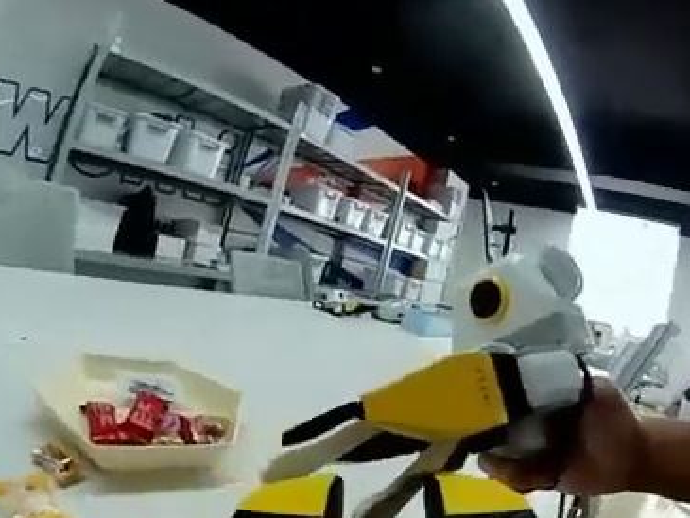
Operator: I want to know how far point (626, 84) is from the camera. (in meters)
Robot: 2.473 meters.
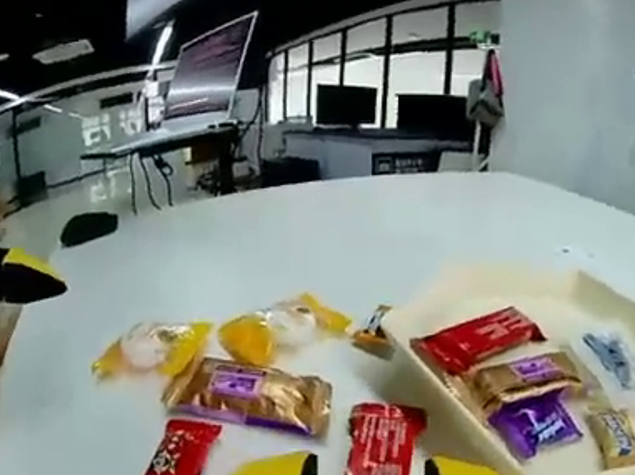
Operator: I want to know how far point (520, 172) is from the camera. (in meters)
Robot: 2.283 meters.
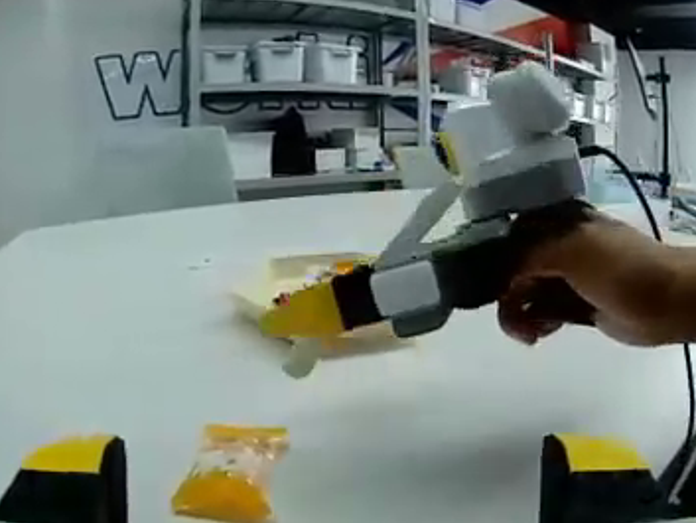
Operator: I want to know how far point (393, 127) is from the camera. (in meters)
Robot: 3.219 meters.
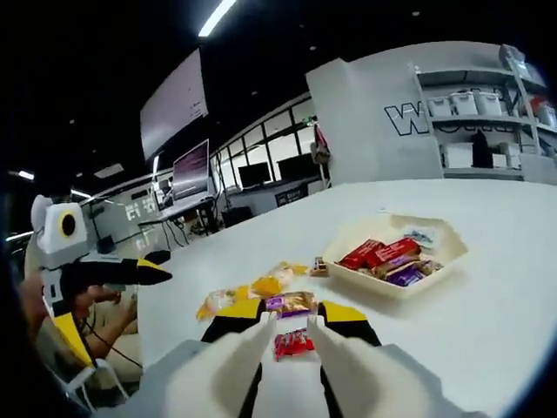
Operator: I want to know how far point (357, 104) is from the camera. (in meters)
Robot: 2.149 meters.
